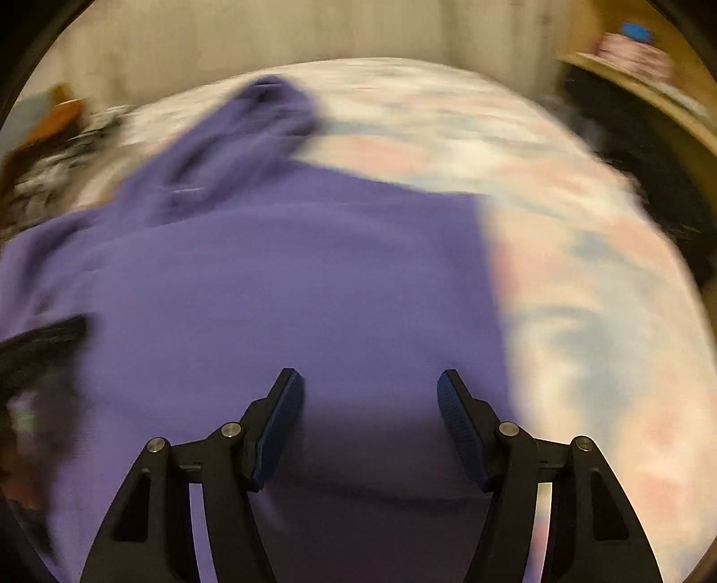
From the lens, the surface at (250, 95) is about 313 mm away.
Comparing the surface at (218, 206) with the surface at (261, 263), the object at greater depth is the surface at (218, 206).
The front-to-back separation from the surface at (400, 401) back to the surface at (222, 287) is 30 mm.
